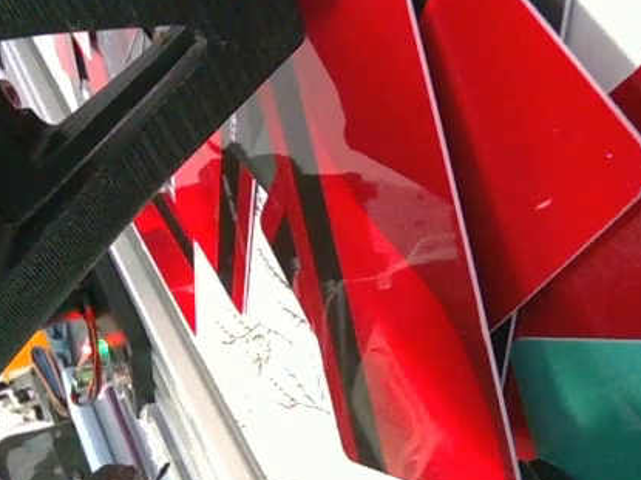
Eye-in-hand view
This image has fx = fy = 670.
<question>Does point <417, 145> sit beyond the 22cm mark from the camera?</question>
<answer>No</answer>
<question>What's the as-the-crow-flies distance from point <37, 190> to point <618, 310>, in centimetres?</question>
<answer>10.1</answer>
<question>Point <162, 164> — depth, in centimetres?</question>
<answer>10.2</answer>
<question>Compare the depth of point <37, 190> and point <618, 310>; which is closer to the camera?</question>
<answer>point <618, 310></answer>
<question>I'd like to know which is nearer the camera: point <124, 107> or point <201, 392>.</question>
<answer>point <124, 107></answer>
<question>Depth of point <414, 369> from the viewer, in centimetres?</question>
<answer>10.5</answer>
